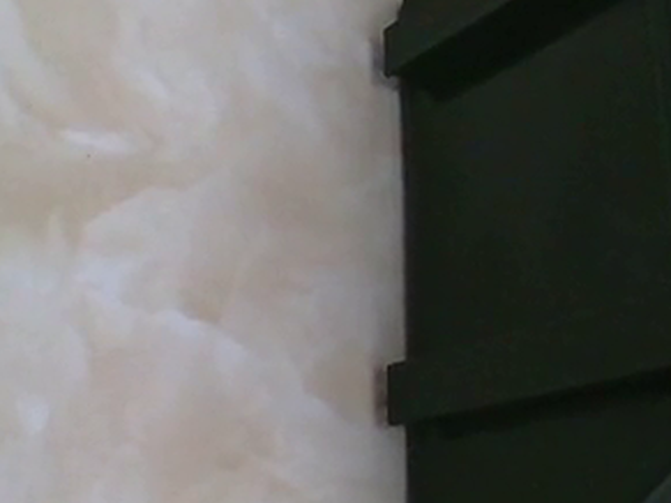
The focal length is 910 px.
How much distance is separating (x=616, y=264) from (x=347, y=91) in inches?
3.39

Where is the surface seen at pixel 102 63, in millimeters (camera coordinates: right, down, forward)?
(-47, -38, 184)

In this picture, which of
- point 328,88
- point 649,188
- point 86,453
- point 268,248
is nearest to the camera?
point 86,453

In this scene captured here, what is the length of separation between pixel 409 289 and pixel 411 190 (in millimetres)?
26

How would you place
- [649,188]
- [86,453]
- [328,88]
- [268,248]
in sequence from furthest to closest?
[328,88], [268,248], [649,188], [86,453]

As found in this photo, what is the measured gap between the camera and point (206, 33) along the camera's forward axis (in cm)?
20.6

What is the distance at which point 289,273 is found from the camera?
0.201m

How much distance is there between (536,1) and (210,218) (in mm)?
88

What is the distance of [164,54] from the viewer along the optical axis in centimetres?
19.6

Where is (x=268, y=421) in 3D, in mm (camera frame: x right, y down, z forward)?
(-14, 35, 185)

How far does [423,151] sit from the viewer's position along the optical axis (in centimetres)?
23.3

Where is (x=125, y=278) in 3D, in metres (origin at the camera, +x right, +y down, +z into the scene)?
(-0.040, 0.005, 0.171)

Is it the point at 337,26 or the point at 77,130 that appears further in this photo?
the point at 337,26

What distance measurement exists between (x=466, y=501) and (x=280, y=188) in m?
0.080

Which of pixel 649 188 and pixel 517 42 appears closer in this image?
pixel 649 188

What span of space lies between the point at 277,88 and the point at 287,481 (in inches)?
3.57

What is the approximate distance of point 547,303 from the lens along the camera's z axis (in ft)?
0.617

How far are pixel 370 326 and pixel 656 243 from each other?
0.224 feet

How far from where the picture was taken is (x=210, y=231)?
18.9 centimetres

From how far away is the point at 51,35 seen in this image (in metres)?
0.177

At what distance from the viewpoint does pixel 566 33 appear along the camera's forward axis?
0.206 metres

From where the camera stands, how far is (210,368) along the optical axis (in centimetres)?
17.9

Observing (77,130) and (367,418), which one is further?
(367,418)
